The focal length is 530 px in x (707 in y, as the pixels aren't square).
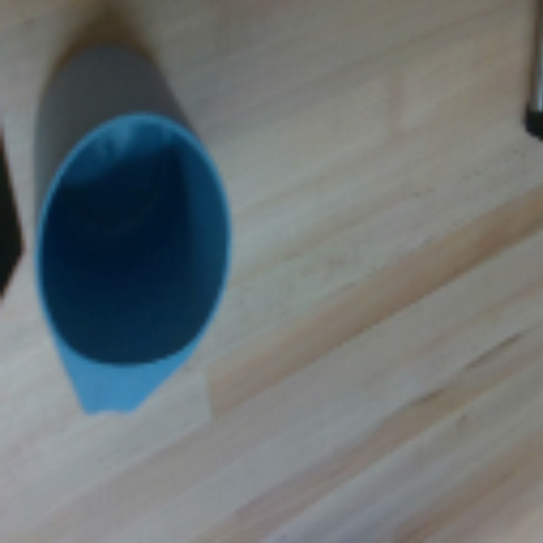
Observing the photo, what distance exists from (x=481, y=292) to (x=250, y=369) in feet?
0.686

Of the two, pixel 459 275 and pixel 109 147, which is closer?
pixel 109 147

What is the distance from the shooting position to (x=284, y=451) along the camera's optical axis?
1.369ft

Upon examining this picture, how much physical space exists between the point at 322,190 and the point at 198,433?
0.156 m

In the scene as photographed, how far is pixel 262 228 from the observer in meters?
0.346

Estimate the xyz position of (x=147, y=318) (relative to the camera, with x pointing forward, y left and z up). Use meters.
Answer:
(0.254, 0.060, -0.017)

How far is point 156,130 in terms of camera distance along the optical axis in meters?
0.300

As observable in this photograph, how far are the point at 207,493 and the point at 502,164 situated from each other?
29.5cm

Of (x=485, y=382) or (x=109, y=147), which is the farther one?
(x=485, y=382)

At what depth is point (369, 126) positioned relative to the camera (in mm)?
353

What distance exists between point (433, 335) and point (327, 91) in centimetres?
19.6

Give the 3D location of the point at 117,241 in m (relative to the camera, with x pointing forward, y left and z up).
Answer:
(0.304, 0.088, 0.013)

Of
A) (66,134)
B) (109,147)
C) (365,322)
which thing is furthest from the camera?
(365,322)

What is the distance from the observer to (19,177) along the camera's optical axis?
279mm

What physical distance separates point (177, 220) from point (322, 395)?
182 mm

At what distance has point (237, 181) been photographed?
0.328 metres

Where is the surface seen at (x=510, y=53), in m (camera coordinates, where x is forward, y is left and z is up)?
(0.381, -0.172, 0.117)

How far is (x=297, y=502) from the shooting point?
441 millimetres

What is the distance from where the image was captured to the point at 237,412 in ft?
1.268

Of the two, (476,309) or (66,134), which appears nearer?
(66,134)

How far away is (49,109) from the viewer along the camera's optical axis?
0.817 ft

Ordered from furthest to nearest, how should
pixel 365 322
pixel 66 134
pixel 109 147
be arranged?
pixel 365 322 > pixel 109 147 > pixel 66 134

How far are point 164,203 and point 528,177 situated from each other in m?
0.295
